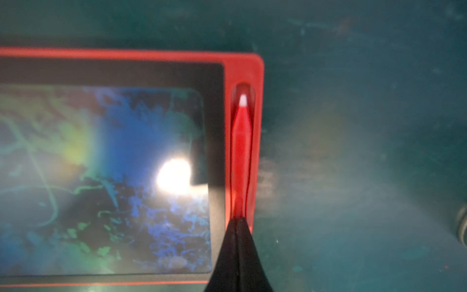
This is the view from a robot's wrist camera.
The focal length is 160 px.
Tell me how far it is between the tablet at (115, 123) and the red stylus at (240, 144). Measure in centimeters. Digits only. 5.6
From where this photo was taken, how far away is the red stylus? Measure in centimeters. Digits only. 7.4
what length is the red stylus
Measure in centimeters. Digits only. 6.1
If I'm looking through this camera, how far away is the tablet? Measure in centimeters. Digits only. 7.2
